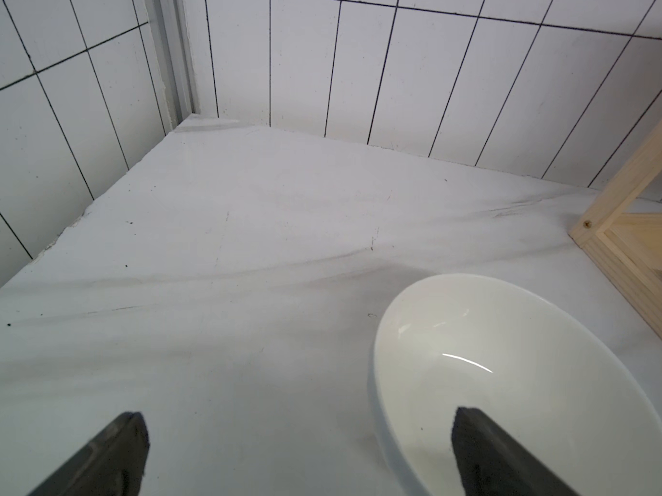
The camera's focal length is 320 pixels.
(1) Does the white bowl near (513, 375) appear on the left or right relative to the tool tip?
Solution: right
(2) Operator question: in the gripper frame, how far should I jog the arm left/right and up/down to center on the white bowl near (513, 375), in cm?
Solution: right: 12.0 / down: 5.2
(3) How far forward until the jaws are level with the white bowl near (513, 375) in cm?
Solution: 6.3
